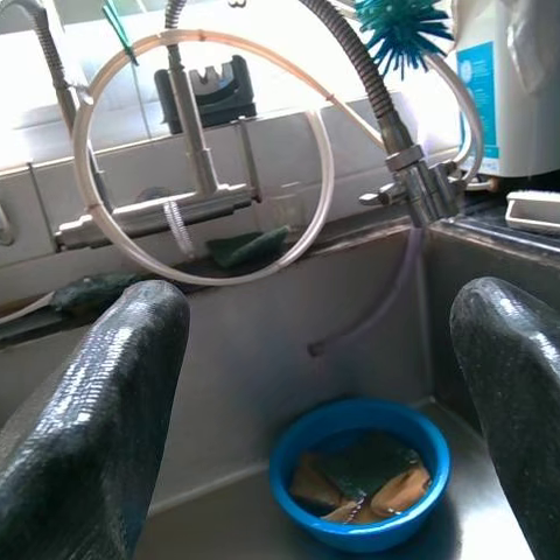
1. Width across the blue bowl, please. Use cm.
15.3 centimetres
